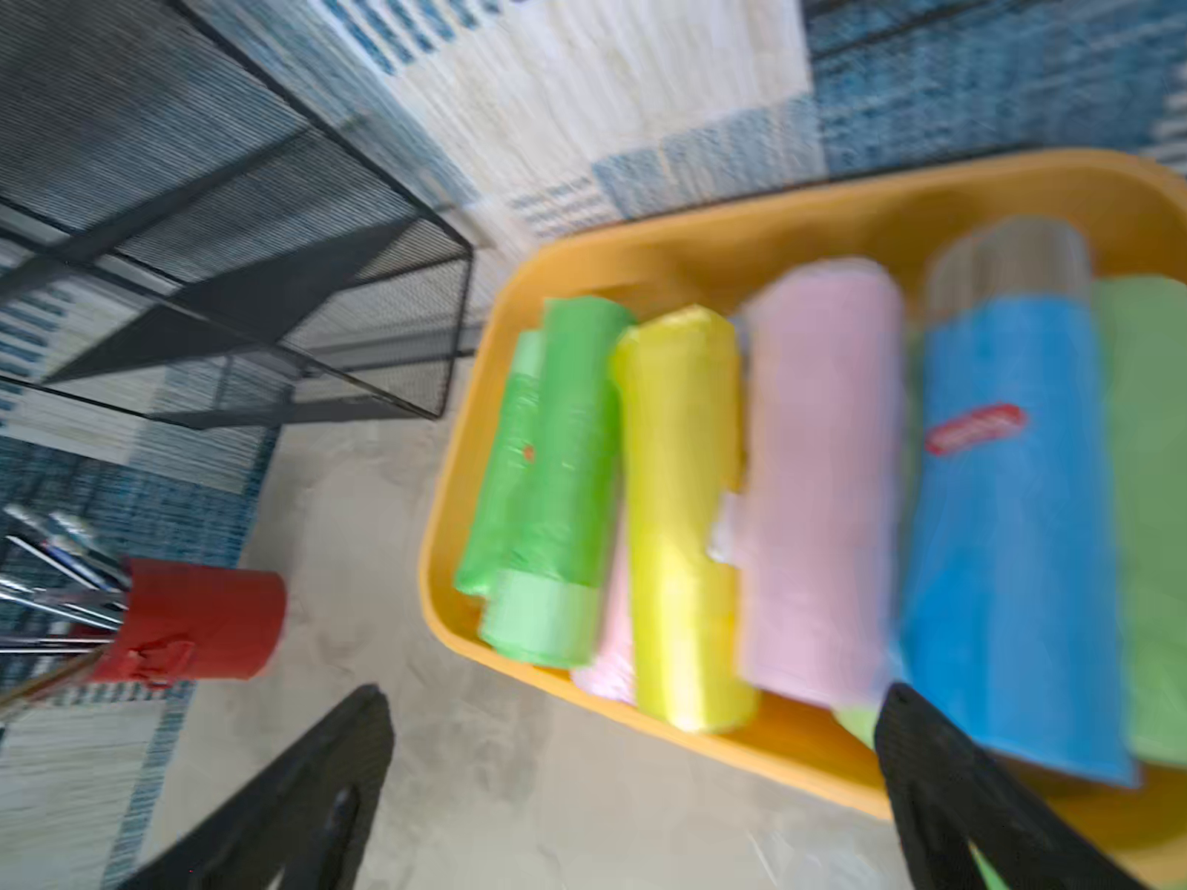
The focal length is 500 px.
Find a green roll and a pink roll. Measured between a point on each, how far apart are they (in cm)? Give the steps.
Green roll: pixel (543, 613), depth ~ 20.1 cm
Pink roll: pixel (814, 554), depth ~ 15.5 cm
Gap across the image ~ 9.7 cm
Depth gap = 20.1 - 15.5 = 4.6 cm
Straight-line distance = sqrt(gap across the image**2 + depth gap**2) = sqrt(9.7**2 + 4.6**2) = 10.7 cm
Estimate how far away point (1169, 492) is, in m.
0.148
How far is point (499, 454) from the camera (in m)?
0.289
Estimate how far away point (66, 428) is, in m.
0.479
